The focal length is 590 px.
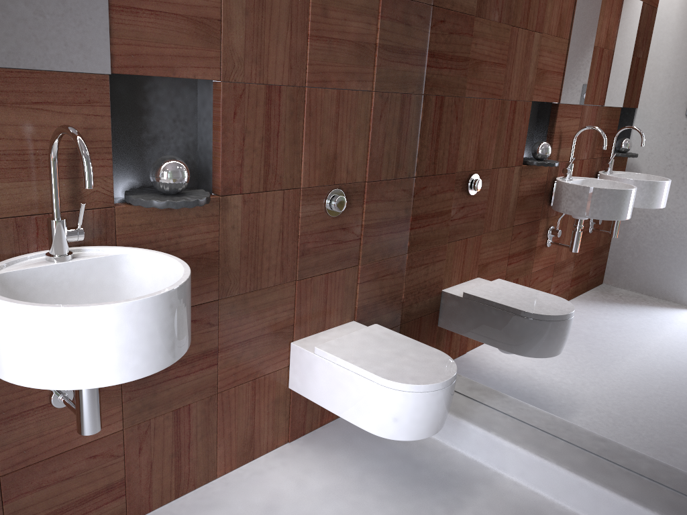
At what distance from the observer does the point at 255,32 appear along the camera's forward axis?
167 centimetres

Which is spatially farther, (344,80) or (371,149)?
(371,149)

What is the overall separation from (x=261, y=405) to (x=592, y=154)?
1.37m

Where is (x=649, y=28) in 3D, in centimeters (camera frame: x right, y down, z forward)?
(88, -66, 172)

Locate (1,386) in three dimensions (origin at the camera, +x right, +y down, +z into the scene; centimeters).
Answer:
(-80, 30, 139)

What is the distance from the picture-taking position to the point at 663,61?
1.71m

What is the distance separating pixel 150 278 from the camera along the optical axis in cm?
145

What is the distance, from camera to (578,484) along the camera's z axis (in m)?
1.92

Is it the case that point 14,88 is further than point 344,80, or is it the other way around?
point 344,80

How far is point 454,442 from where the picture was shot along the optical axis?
2.24 meters

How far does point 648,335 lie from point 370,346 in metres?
0.88

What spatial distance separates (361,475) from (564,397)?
76cm

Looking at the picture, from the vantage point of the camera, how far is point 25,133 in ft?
4.26

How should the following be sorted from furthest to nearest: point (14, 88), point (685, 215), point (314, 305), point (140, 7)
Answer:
1. point (314, 305)
2. point (685, 215)
3. point (140, 7)
4. point (14, 88)

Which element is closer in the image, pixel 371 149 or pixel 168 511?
pixel 168 511

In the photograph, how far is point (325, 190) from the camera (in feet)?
6.62

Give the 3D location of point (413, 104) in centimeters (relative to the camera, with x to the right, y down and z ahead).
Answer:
(26, -58, 225)

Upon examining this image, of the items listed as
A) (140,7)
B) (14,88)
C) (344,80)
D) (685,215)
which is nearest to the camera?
(14,88)

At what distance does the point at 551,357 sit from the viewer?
2090mm

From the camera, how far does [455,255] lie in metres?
2.30

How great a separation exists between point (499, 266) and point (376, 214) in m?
0.49

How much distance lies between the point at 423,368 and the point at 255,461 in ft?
2.28

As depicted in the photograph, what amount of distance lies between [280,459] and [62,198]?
1.19 metres
